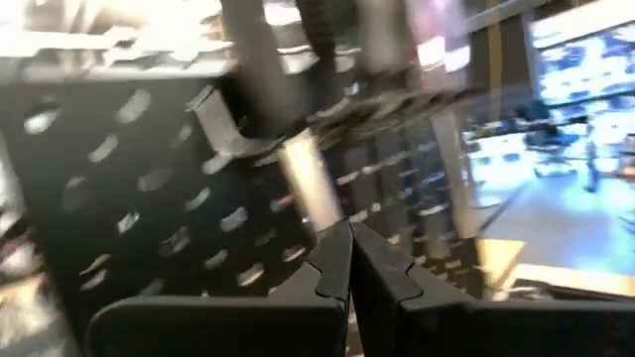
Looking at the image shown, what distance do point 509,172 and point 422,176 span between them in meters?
4.034

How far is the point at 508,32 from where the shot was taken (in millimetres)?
3404

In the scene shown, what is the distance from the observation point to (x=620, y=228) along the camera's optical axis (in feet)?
7.452

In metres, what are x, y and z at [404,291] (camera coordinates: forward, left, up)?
(0.061, -0.016, -0.021)

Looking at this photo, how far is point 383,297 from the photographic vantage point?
67mm

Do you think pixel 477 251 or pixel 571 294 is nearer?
pixel 477 251

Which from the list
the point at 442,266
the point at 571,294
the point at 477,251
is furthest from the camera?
the point at 571,294

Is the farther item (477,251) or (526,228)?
(526,228)

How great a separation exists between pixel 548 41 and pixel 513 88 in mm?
524

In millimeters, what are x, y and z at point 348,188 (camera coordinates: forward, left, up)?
(178, -15, -4)

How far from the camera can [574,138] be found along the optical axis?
3.201 m

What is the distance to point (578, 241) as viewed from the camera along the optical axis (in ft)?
7.376

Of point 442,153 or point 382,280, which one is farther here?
point 442,153

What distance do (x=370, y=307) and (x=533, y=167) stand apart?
4133mm

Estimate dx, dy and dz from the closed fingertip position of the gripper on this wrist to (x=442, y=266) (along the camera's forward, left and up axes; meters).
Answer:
(0.124, -0.078, -0.043)

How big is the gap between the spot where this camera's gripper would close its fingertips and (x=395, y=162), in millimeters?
109

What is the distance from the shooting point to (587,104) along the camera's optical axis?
3.083 meters

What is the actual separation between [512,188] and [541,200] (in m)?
0.508

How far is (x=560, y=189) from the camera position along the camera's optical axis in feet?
10.749

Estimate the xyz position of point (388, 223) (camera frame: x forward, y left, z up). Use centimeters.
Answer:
(19.8, -4.2, -2.6)

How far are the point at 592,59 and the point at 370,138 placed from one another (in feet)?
12.952

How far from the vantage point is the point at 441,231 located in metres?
0.235

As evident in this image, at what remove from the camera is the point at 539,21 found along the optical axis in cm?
319.4

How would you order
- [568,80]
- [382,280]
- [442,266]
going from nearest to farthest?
[382,280], [442,266], [568,80]

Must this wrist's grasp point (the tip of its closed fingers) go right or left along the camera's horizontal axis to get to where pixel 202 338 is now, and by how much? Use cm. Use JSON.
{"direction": "left", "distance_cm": 2.3}

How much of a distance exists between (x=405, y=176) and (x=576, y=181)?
4041 mm

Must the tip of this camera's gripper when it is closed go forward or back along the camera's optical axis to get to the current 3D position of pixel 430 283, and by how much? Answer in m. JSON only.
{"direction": "back", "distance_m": 0.045}
